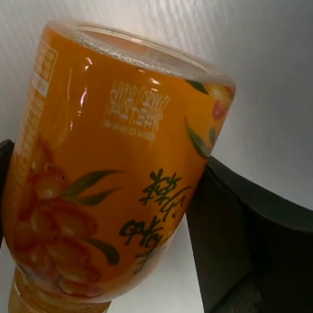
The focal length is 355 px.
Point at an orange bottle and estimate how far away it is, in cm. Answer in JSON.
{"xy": [123, 188], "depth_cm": 9.7}
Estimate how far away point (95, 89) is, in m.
0.089
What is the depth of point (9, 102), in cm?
15.6
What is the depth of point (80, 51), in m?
0.088
